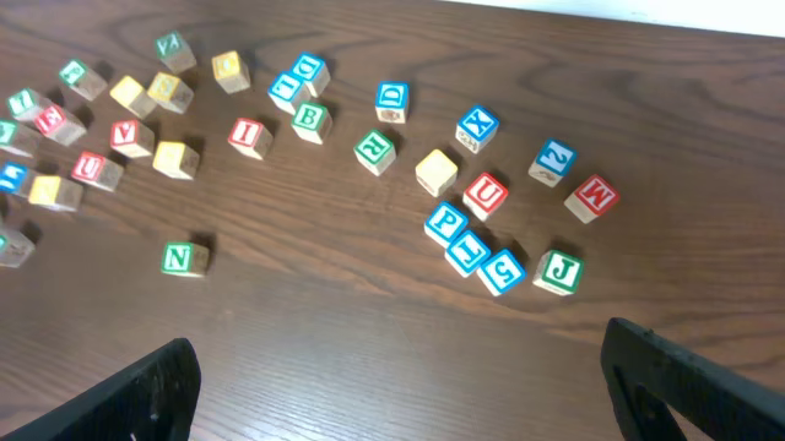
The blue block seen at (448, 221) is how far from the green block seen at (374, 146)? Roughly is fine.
0.11 m

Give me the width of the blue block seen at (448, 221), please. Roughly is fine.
0.03 m

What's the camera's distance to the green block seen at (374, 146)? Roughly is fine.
0.40 m

